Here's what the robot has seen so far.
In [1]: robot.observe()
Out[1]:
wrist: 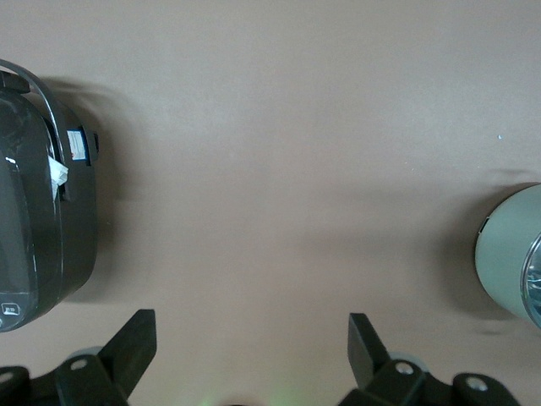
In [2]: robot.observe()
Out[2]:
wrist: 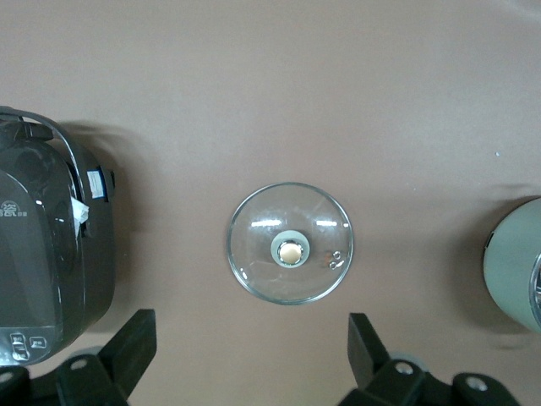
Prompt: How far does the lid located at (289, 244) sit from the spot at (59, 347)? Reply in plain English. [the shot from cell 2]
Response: roughly 39.6cm

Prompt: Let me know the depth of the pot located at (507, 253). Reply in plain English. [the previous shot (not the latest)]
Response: Close to 51.0cm.

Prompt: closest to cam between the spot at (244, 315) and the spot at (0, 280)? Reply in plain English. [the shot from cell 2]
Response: It's the spot at (0, 280).

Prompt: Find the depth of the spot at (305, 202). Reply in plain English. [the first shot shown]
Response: Its depth is about 60.1cm.

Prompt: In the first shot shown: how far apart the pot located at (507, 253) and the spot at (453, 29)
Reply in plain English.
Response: I'd say 37.9cm.

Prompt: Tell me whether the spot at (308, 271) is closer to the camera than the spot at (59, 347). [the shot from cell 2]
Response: no

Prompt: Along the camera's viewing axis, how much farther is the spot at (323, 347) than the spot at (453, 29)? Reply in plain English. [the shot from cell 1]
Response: About 10.3cm.

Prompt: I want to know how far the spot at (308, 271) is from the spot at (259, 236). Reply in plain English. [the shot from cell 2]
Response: Best guess: 11.9cm.

